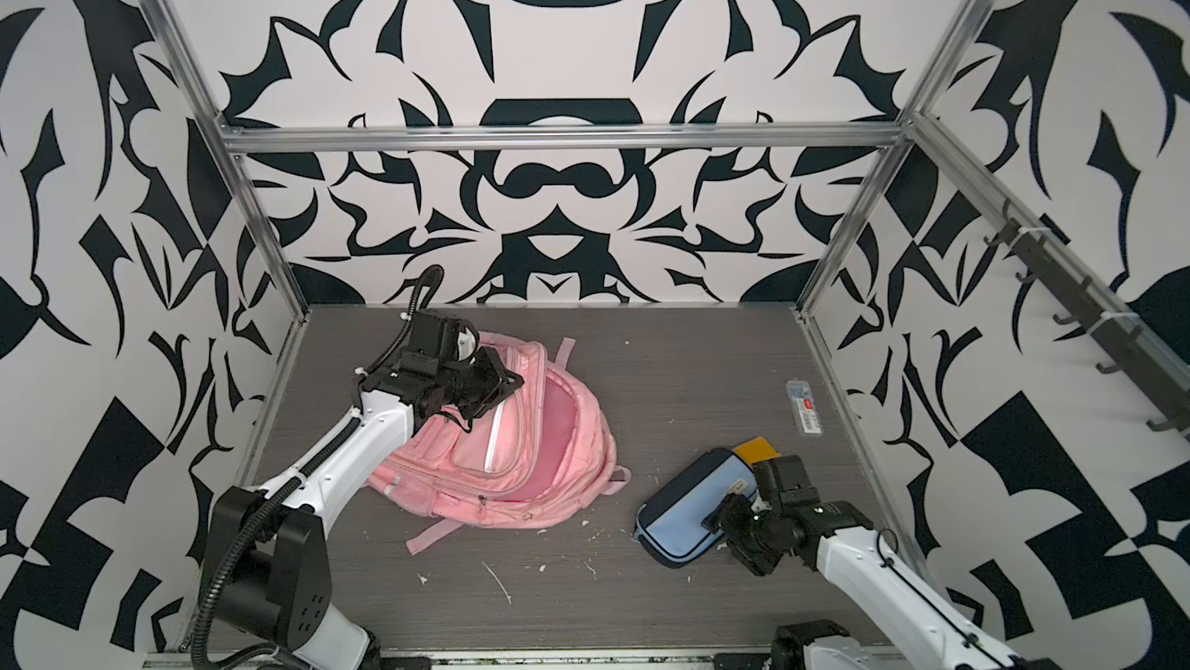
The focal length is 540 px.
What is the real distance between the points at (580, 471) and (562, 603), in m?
0.205
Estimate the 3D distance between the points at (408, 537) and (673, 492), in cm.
45.4
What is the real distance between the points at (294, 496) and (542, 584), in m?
0.502
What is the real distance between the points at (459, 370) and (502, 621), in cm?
39.5
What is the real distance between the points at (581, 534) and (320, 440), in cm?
51.7
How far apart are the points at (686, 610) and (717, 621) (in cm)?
4.7
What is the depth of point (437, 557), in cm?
88.2
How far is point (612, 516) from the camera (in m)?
0.930
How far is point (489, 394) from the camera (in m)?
0.762
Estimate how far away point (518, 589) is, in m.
0.846
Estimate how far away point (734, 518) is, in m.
0.781
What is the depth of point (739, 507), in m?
0.789
